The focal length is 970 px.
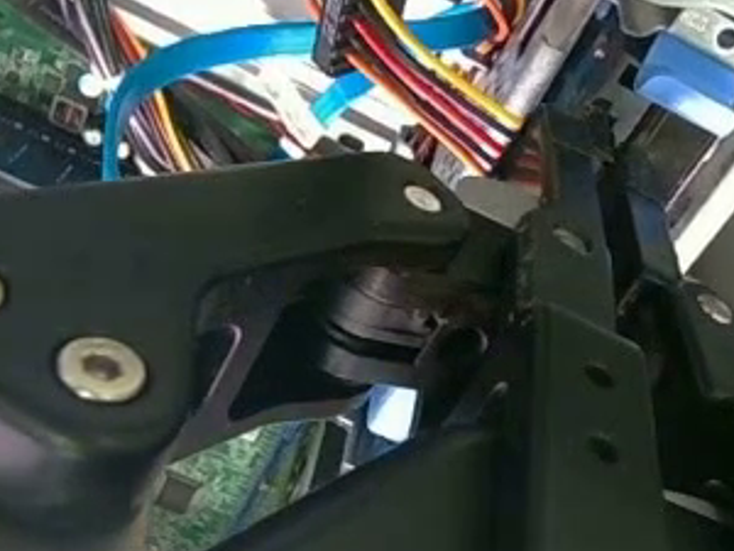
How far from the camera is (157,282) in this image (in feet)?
0.29

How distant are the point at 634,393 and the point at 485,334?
2.7cm

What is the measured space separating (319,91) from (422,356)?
0.542 feet

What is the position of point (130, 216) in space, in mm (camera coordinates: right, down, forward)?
(-21, -6, 94)

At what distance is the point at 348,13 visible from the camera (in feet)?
0.52

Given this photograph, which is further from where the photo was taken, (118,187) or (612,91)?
(612,91)

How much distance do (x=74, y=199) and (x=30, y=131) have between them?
0.26 meters

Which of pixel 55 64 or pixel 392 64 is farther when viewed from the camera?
pixel 55 64

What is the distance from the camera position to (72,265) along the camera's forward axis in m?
0.09

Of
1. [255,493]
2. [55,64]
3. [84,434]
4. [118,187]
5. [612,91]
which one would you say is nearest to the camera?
[84,434]

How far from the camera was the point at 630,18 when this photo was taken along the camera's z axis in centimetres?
14.7

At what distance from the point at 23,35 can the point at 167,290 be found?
0.876 feet

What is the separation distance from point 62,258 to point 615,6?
0.10 meters

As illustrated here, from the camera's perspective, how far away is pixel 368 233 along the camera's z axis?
106 mm

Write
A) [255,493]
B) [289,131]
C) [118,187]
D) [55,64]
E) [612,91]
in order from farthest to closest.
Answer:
[255,493] > [55,64] > [289,131] > [612,91] > [118,187]

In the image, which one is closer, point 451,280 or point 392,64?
point 451,280

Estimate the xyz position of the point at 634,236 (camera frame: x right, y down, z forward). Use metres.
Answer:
(0.039, -0.006, 0.136)

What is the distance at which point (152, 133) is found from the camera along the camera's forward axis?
27.3 cm

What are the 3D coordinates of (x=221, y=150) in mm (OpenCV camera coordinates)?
(-40, -35, 278)

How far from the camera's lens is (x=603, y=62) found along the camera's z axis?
15.4 cm

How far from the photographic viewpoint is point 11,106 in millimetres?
339

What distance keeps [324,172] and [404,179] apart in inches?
0.43

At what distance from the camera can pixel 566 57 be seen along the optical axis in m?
0.16
